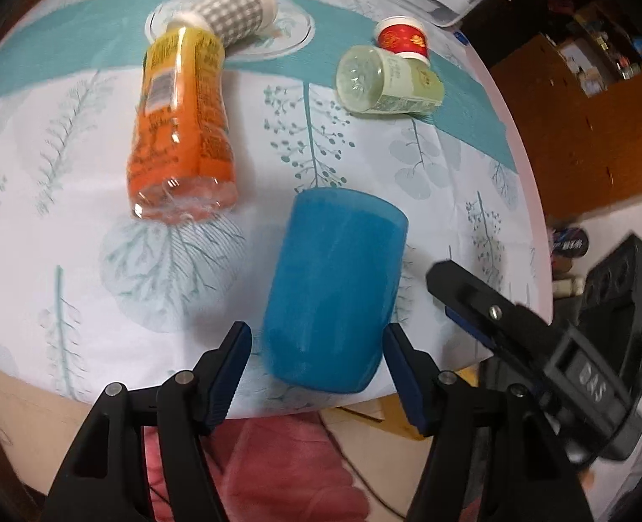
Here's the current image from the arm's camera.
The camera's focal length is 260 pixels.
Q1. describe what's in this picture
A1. A black gripper reaches toward a blue cup lying on a leaf-patterned tablecloth, with an orange-labelled bottle, a pale green bottle and some other cups nearby.

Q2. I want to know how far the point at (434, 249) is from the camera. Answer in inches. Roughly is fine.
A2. Around 10 inches.

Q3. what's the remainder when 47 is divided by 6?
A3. The remainder is 5.

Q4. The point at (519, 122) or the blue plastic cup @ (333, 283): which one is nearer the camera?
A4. The blue plastic cup @ (333, 283).

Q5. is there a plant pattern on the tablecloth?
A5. Yes, leaves and branches

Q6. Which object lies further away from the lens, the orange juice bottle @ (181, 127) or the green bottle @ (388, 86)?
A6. The green bottle.

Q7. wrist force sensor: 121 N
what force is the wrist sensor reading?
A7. 121 N

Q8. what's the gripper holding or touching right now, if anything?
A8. Nothing clearly gripped; a blue cup is between the jaws

